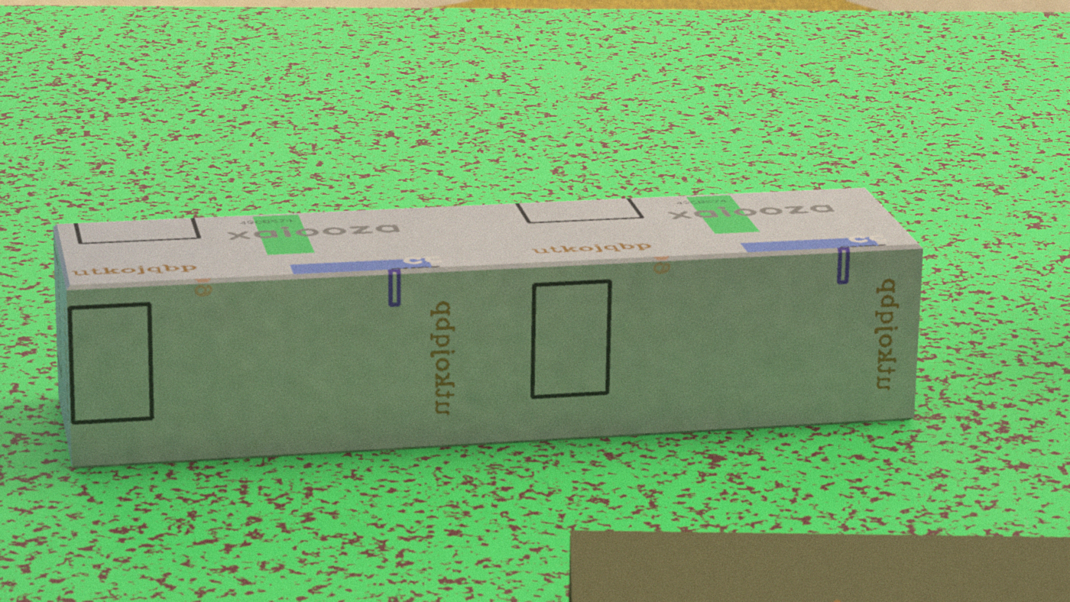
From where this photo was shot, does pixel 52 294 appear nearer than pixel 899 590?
No

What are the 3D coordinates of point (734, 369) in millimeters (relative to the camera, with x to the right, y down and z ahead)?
(42, 14, 721)

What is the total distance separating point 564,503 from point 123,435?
91mm

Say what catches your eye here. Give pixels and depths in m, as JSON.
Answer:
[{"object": "box", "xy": [481, 325], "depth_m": 0.706}]

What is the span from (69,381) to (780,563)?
6.25 inches

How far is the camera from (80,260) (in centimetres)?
70.2

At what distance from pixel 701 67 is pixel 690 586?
407 millimetres

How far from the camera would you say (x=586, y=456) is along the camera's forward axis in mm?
711

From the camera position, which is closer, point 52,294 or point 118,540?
point 118,540

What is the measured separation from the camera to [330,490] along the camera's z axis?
69.1 centimetres

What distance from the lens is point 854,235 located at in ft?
2.379

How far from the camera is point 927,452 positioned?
716 millimetres

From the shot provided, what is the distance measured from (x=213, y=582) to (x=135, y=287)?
72 millimetres

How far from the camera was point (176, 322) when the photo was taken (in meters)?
0.693

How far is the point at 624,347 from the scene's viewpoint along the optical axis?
0.714m

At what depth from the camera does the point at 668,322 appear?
2.343ft

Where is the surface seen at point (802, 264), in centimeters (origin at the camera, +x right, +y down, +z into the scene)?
(5.5, -0.8, 71.6)

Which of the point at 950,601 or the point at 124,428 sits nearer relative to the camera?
the point at 950,601
